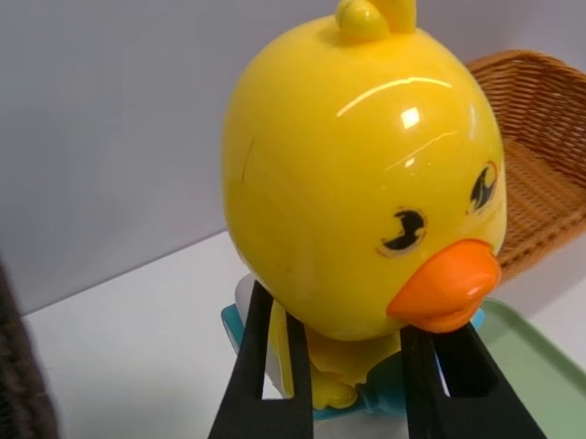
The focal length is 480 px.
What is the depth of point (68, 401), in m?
0.322
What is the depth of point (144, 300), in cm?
37.6
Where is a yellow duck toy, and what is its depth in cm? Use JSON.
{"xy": [365, 152], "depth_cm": 8.8}
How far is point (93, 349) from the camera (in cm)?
34.8
